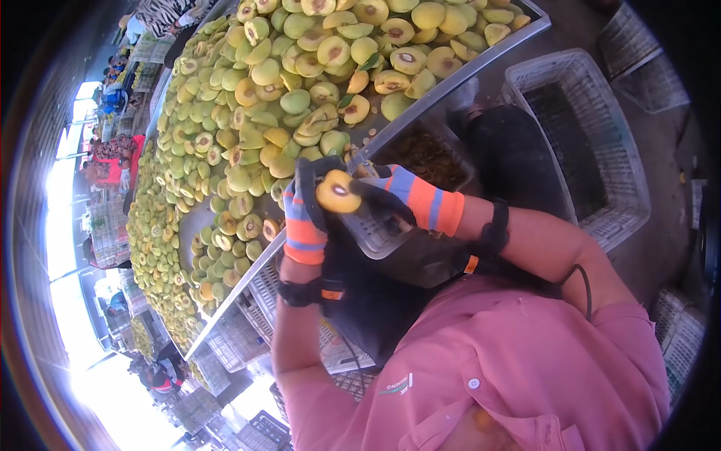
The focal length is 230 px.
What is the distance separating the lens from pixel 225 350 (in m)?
1.26

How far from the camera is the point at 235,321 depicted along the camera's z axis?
113.7 centimetres

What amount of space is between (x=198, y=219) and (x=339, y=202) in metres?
0.69

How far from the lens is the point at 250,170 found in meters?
0.46

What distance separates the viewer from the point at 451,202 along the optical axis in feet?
0.88

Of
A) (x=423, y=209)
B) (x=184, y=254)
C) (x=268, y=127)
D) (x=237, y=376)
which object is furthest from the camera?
(x=237, y=376)

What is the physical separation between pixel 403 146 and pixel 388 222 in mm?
491

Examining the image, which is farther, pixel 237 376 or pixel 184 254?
pixel 237 376

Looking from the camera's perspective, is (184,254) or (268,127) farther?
(184,254)

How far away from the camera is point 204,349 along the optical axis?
173.2 cm

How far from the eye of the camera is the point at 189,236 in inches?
29.41

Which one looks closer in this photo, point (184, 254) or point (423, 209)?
point (423, 209)

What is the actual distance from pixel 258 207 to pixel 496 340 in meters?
0.59

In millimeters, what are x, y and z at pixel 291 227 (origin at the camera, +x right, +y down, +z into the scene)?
(-96, -15, 287)

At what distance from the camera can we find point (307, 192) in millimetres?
275

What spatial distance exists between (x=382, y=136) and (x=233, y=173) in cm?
33.8

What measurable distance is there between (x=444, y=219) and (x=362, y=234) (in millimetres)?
368

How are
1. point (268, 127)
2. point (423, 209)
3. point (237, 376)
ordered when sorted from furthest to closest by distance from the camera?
point (237, 376), point (268, 127), point (423, 209)

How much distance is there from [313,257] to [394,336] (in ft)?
0.78

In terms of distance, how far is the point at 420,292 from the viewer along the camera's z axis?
1.402 ft

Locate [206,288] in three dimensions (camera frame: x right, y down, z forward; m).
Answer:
(-0.545, 0.171, 0.640)

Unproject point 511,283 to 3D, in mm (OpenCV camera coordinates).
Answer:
(226, 70, 304)

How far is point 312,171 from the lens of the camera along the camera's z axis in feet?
0.91
